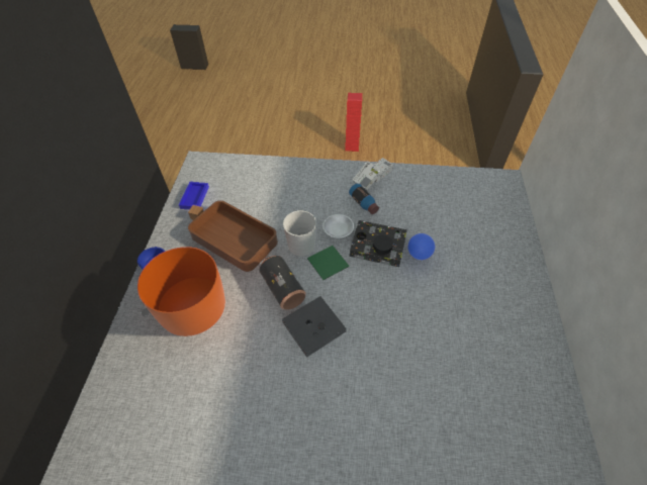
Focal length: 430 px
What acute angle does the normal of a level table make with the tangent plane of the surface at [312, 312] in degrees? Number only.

90

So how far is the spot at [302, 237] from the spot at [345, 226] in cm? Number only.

17

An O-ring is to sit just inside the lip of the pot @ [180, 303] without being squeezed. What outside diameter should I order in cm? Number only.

16

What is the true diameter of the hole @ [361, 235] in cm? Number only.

3

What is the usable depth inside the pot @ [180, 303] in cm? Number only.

11

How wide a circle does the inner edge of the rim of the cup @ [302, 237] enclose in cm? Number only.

8

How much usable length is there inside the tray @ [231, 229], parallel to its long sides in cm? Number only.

20

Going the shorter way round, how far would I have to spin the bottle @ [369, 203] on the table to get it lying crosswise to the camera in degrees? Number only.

58

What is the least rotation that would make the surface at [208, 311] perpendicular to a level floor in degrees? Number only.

2

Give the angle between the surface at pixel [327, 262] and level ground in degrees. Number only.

0

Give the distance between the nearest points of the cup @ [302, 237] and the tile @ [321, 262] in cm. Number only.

1

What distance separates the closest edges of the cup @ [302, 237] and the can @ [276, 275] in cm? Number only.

4

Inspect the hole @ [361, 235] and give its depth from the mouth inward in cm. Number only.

2

